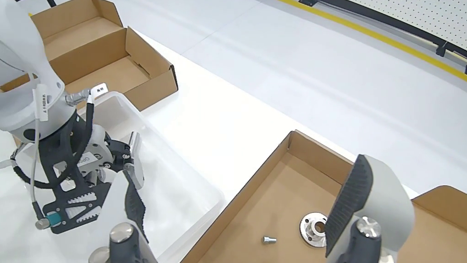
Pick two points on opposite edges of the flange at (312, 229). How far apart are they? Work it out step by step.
Physical span ~ 5.1 cm
Endpoints: (312, 246), (313, 212)
Span in the image = sqrt((313 - 312)**2 + (246 - 212)**2) = 34 px
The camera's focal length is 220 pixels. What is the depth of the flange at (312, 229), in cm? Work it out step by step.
Depth = focal length * physical span / span in the image = 220 * 5.1 / 34 = 33.0 cm
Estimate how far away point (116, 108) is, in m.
0.413
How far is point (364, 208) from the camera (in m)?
0.081
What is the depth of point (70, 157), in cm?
22.7
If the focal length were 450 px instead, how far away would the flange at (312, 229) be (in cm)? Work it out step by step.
Depth = focal length * physical span / span in the image = 450 * 5.1 / 34 = 67.5 cm
